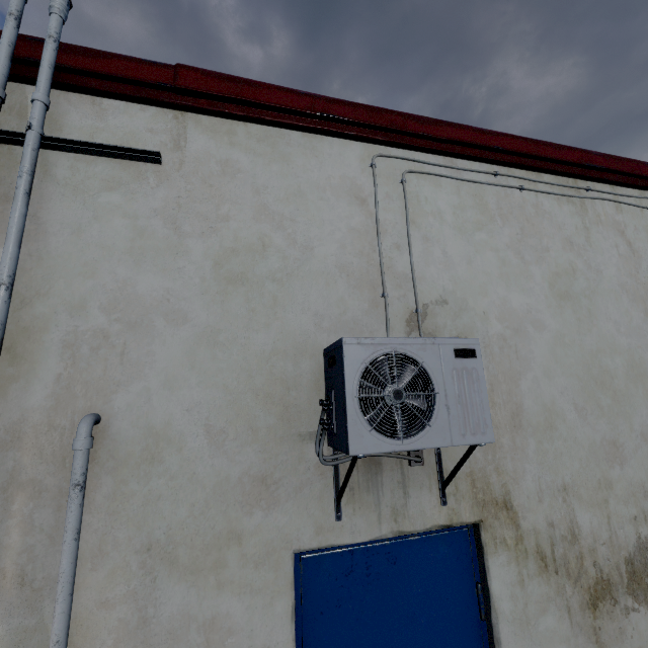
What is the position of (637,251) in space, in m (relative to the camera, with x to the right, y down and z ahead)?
(2.82, -0.65, 2.92)

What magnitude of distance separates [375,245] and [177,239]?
1251mm

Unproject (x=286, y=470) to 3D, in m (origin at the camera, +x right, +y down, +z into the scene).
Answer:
(-0.20, 0.79, 1.74)

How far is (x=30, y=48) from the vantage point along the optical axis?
1.85 metres

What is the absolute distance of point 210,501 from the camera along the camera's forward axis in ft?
5.32

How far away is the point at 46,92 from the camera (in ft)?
5.84

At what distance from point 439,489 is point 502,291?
1470mm

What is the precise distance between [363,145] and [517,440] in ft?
7.67

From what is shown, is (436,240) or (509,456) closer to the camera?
(509,456)

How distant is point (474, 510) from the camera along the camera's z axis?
1958mm

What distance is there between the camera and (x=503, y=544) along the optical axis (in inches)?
77.0

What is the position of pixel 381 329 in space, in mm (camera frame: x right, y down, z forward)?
(368, 36, 2086)

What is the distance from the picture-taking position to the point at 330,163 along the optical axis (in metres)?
2.29

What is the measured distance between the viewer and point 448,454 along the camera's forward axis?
6.56ft

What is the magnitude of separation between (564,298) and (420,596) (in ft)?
7.62

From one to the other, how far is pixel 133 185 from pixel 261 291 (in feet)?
3.16

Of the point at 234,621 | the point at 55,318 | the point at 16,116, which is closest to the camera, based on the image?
the point at 234,621

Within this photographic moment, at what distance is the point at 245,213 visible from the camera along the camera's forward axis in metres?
2.04

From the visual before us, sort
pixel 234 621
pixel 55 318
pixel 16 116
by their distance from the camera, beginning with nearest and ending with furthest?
1. pixel 234 621
2. pixel 55 318
3. pixel 16 116

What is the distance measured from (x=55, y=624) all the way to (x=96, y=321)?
4.17 ft

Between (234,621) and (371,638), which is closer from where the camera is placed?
(234,621)

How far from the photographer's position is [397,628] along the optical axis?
5.79 ft

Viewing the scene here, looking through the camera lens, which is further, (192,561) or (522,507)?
(522,507)
